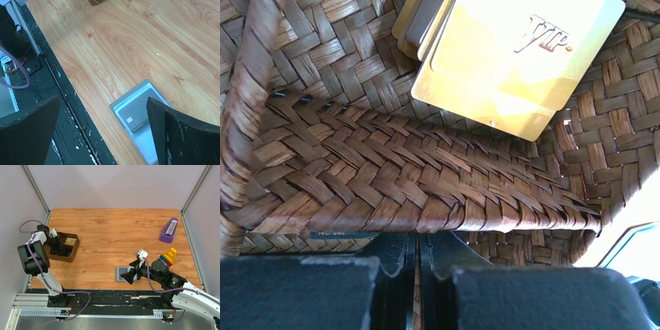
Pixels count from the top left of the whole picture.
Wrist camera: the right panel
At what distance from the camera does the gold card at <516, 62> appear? 5.1 inches.
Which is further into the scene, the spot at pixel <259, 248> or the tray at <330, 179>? The spot at pixel <259, 248>.
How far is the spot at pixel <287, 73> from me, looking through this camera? 4.4 inches.
